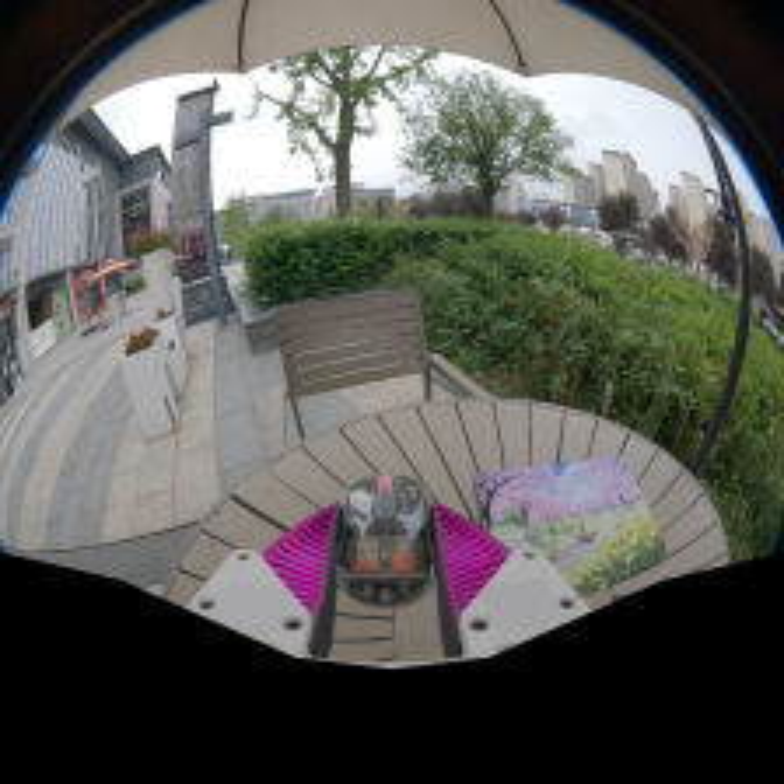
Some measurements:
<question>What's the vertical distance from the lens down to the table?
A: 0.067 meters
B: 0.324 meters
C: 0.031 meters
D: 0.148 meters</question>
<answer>B</answer>
